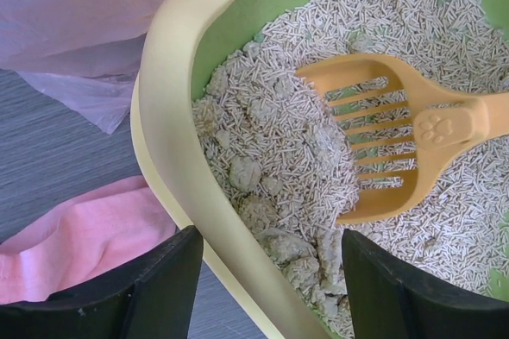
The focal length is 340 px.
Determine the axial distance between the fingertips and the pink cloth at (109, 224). Around 4.9 cm.
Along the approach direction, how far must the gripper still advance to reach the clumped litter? Around 8.2 cm.
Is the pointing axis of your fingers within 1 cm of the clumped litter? No.
